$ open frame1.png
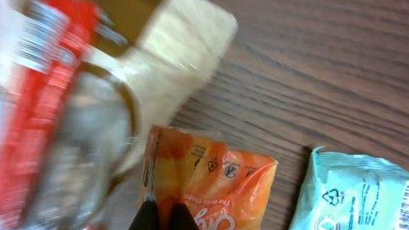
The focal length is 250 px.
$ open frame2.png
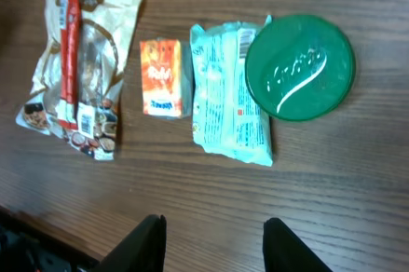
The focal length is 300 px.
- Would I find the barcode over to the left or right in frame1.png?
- left
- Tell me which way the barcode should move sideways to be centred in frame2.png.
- right
